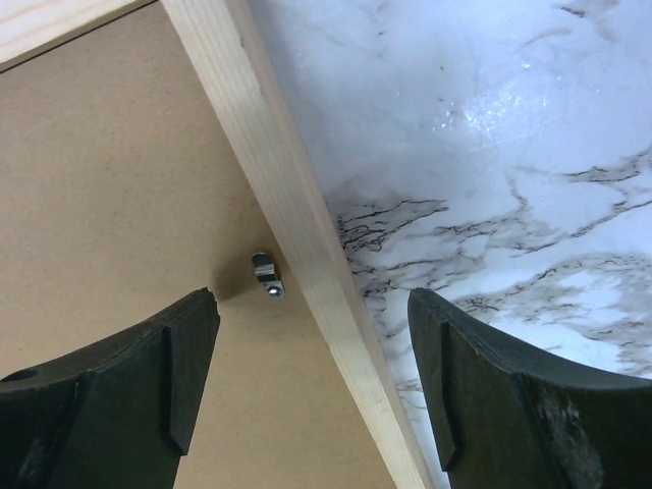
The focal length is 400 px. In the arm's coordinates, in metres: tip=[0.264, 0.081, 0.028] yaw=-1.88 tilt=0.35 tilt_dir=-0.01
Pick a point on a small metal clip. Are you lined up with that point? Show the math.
Small metal clip: pixel (266, 272)
Going straight down, the gripper lands at: (312, 299)
Offset right in the image ~ -0.018 m
Offset up in the image ~ 0.009 m
Image right, in the arm's axes = (cos(yaw), sin(yaw)) = (cos(-1.88), sin(-1.88)) = (-0.304, -0.953)
Image up, in the arm's axes = (-sin(yaw), cos(yaw)) = (0.953, -0.304)
Move = offset right * image right + offset up * image up = -0.018 * (-0.304, -0.953) + 0.009 * (0.953, -0.304) = (0.014, 0.014) m
New position = tip + move = (0.264, 0.081) + (0.014, 0.014) = (0.278, 0.095) m
Length of the move = sqrt(0.014**2 + 0.014**2) = 0.01980 m
Lined up (within 0.02 m)? 0.01980 < 0.02, so yes
